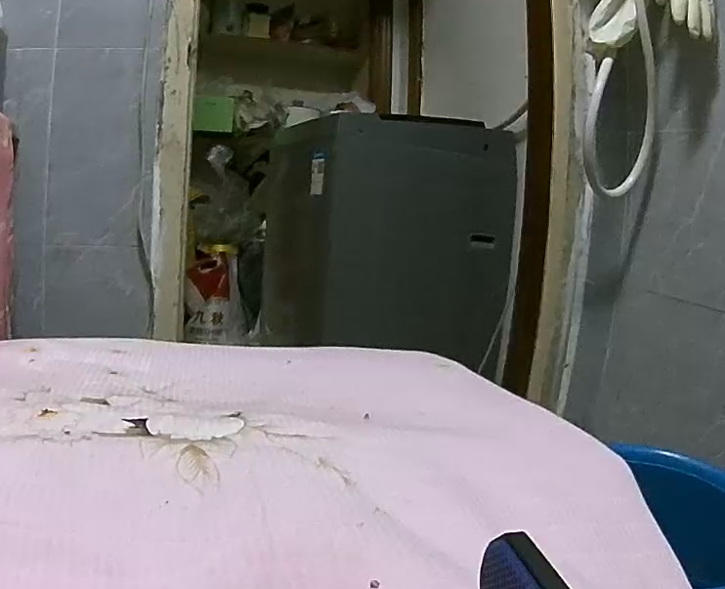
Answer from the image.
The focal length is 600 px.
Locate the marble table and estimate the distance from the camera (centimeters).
The camera can't see the marble table from here.
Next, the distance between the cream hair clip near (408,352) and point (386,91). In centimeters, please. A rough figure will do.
The camera can't see the cream hair clip from here.
Let me know the depth of point (707,231). In centimeters, please. A rough figure will do.
It's 90cm away.
How far off is the doorway near (357,100) from whoever took this picture? In centimeters, please. A rough figure will do.
221cm, roughly.
So how far is point (269,37) from point (572,235)? In centimeters, please. A rough figure will do.
About 149cm.
